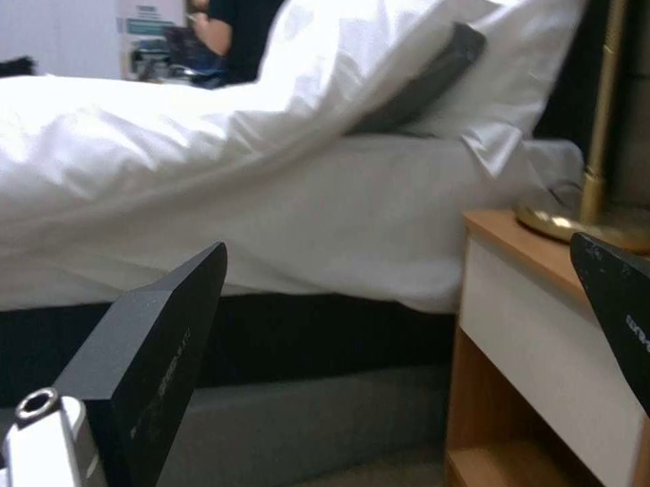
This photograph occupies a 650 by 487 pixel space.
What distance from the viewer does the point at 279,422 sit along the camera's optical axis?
823 mm

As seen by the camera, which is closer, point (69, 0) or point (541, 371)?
point (541, 371)

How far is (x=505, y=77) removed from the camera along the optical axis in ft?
2.432

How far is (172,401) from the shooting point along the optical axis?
0.101m

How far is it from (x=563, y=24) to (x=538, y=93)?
0.093m

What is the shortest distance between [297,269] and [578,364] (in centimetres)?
43.0

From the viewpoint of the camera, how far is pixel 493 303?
0.672 m

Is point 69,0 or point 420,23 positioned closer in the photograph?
point 420,23

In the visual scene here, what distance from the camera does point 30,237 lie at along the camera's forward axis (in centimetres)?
63.7

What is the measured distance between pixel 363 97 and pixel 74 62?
2.570m

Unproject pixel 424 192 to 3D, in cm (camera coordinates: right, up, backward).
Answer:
(17.1, 6.4, -73.8)

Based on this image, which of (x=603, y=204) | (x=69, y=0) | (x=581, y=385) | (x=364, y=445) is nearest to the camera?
(x=581, y=385)

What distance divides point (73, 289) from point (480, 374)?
2.283 feet

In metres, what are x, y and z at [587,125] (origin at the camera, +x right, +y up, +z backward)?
(0.495, 0.167, -0.782)

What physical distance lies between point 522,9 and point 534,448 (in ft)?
2.044

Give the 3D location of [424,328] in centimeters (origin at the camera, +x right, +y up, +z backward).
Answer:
(19.7, -12.6, -85.0)

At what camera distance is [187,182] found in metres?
0.639

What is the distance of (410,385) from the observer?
0.877m

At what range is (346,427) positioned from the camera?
2.833 ft

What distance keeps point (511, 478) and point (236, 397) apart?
0.514 m

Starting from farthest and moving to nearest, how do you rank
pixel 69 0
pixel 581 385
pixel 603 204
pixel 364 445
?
pixel 69 0
pixel 364 445
pixel 603 204
pixel 581 385

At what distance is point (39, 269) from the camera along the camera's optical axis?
0.685 m

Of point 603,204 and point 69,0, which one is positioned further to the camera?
point 69,0
